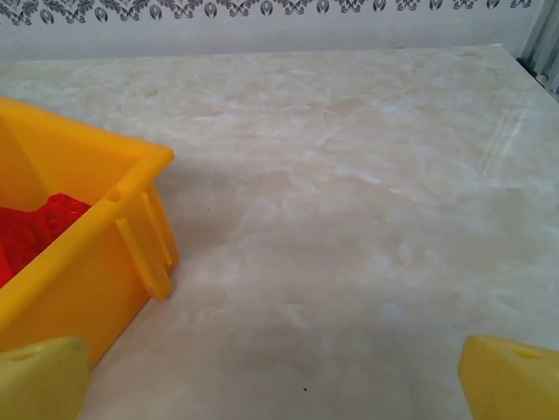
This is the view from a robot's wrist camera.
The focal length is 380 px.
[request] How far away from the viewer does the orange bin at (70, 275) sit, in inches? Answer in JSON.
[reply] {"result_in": 5.5}
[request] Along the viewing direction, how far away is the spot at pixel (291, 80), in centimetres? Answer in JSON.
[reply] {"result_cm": 37.3}
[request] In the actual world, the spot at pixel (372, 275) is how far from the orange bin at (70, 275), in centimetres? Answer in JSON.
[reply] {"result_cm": 15.1}
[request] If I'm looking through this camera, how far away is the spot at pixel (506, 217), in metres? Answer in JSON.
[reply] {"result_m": 0.243}
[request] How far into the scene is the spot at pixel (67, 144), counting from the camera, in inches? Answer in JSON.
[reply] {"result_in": 7.5}
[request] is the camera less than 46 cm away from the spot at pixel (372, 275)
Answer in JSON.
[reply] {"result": true}
